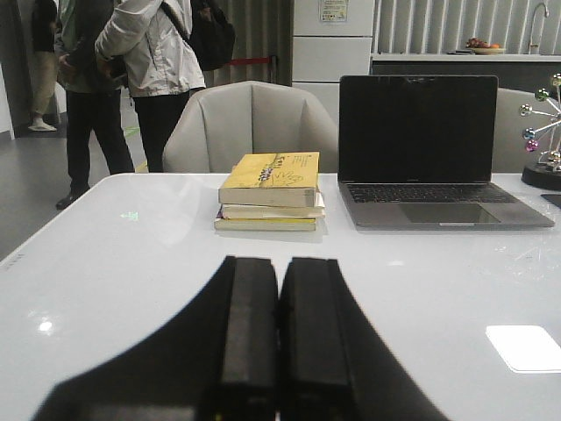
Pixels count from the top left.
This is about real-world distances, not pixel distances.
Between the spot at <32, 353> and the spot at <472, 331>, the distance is 41.7 cm.
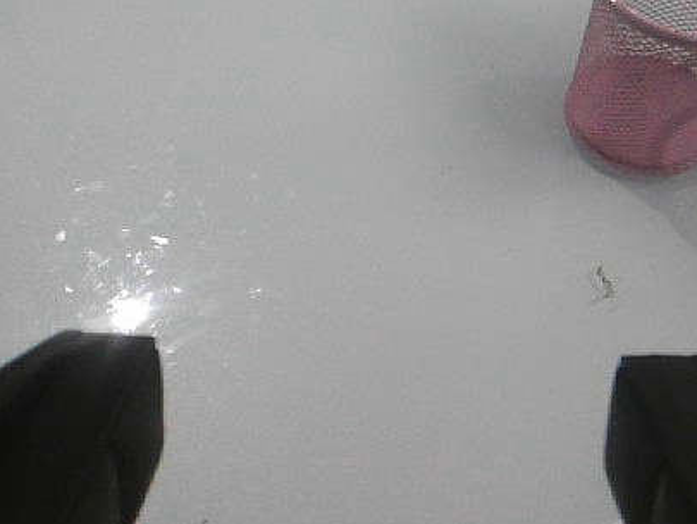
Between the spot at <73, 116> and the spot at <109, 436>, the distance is 40.1 cm.
